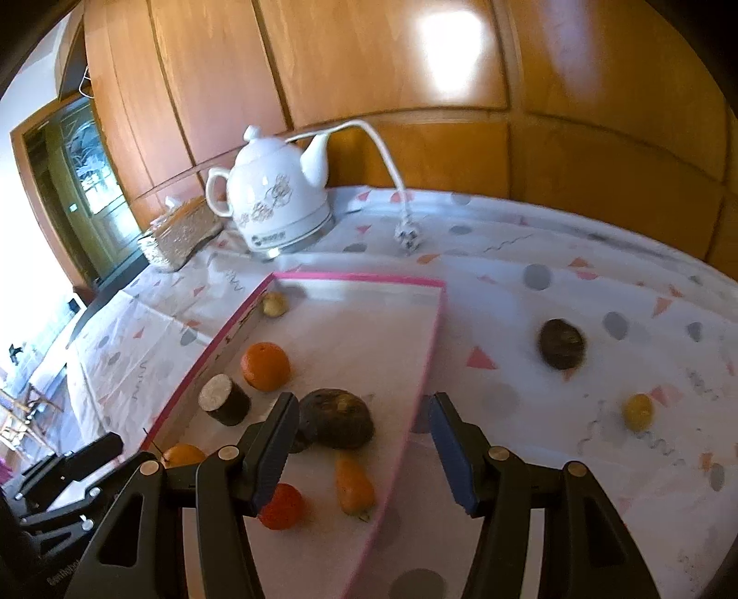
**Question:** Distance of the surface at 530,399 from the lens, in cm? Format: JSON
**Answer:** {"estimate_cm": 17.4}

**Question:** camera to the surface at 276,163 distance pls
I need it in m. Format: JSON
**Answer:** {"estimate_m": 0.325}

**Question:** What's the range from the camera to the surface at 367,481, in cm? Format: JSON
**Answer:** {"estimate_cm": 13.9}

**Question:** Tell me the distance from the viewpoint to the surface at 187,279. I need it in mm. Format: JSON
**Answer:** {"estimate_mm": 433}

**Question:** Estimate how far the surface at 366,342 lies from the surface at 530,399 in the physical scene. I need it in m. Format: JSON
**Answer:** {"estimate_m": 0.138}

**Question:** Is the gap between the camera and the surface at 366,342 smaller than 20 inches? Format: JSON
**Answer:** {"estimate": true}

